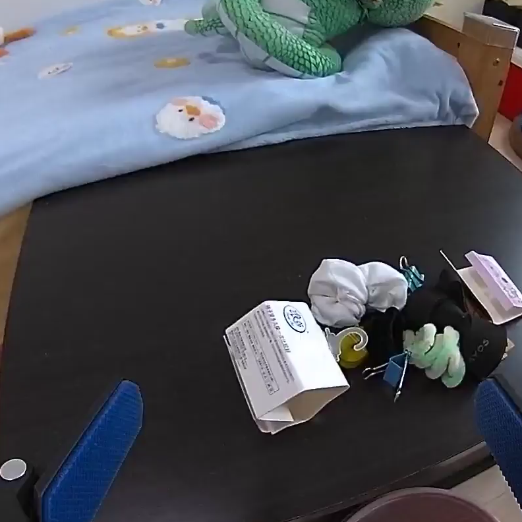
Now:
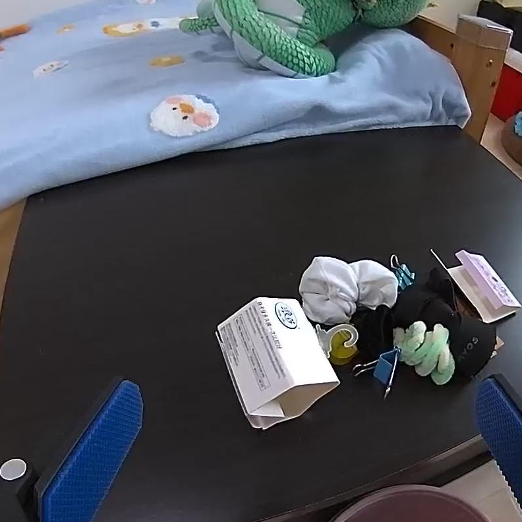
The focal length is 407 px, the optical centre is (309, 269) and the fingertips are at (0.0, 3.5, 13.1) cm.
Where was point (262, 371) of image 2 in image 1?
[271, 375]
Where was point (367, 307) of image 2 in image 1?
[376, 309]
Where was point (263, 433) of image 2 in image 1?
[272, 437]
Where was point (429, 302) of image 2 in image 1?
[439, 304]
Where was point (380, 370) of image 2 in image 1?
[390, 374]
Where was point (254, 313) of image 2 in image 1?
[262, 316]
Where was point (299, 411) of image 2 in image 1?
[308, 415]
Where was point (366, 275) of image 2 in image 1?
[375, 277]
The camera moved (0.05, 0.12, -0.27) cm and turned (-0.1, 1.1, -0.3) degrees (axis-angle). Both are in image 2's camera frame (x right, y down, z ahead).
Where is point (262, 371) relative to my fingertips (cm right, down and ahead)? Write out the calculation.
In image 1: (271, 375)
Lens distortion: small
Without the rotation = (271, 375) rotated by (0.1, -1.1, 0.3) degrees = (263, 374)
Parallax in y = 374 − 371 = 3 px, too small to triangulate
Estimated depth ≈ 21.9 cm
Right of the camera = (x − centre x) × depth / focal length = (262 − 309) × 21.9 / 407 = -2.5 cm
Down from the camera = (y − centre y) × depth / focal length = (371 − 269) × 21.9 / 407 = 5.5 cm
Offset = (right, down, depth) − fingertips = (-2.5, 5.5, 21.9) − (0.0, 3.5, 13.1) = (-2.5, 2.0, 8.8) cm
Is that point where the fingertips would close? no
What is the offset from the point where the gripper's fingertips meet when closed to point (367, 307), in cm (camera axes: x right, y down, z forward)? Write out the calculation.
In image 1: (376, 309)
Lens distortion: small
Without the rotation = (376, 309) rotated by (0.1, -1.1, 0.3) degrees = (368, 308)
Parallax in x = 368 − 367 = 1 px, too small to triangulate
Estimated depth ≈ 29.4 cm
Right of the camera = (x − centre x) × depth / focal length = (367 − 309) × 29.4 / 407 = 4.2 cm
Down from the camera = (y − centre y) × depth / focal length = (307 − 269) × 29.4 / 407 = 2.7 cm
Offset = (right, down, depth) − fingertips = (4.2, 2.7, 29.4) − (0.0, 3.5, 13.1) = (4.2, -0.8, 16.3) cm
Is that point where the fingertips would close? no
